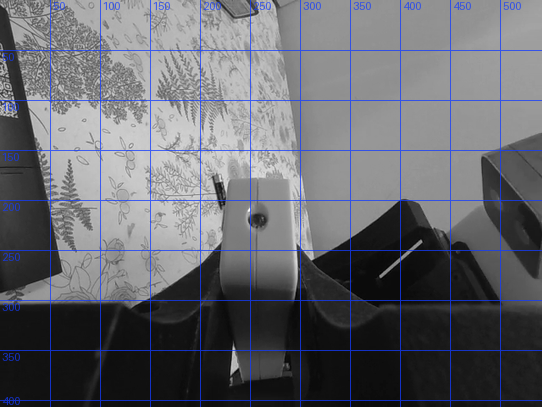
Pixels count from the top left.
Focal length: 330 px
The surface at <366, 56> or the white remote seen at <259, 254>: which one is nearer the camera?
The white remote seen at <259, 254>

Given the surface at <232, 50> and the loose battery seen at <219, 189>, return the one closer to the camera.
The loose battery seen at <219, 189>

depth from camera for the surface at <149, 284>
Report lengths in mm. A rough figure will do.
Approximately 272 mm

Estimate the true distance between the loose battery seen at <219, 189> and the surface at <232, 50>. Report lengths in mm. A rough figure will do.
Approximately 259 mm

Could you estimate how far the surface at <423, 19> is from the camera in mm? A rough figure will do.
Approximately 758 mm

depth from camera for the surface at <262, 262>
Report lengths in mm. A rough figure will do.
Approximately 79 mm

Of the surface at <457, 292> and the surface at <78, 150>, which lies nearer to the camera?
The surface at <457, 292>

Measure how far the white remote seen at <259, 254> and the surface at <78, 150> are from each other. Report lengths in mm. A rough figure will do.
Approximately 201 mm

